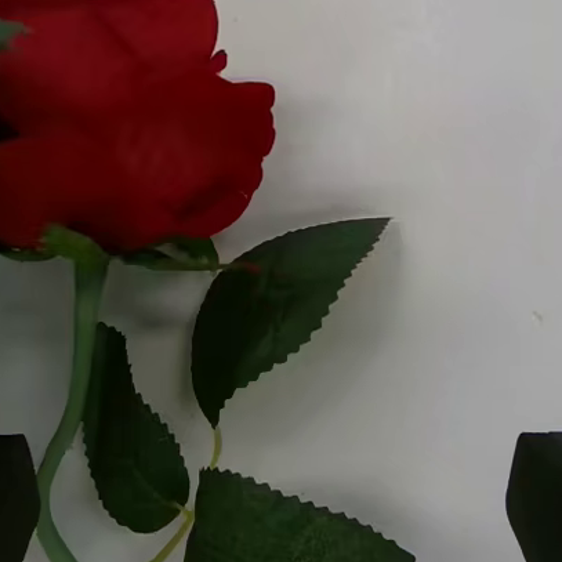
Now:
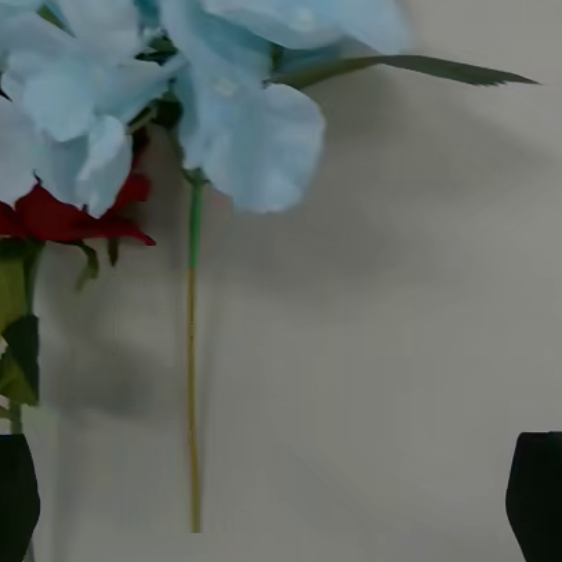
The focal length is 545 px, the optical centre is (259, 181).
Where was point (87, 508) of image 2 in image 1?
out of view
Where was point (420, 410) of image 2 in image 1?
out of view
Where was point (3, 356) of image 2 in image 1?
out of view
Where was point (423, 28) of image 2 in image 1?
hidden
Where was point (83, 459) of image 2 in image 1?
out of view
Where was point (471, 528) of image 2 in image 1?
out of view
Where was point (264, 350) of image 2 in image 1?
out of view
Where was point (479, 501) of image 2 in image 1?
out of view
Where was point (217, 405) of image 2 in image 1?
out of view
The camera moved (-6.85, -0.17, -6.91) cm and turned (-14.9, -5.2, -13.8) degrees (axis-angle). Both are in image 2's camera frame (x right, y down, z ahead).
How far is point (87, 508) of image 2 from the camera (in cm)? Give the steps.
In image 1: out of view, so can't triangulate
Depth by eye ≈ 27.5 cm
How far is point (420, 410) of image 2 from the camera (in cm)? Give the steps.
In image 1: out of view, so can't triangulate
Depth by eye ≈ 23.6 cm
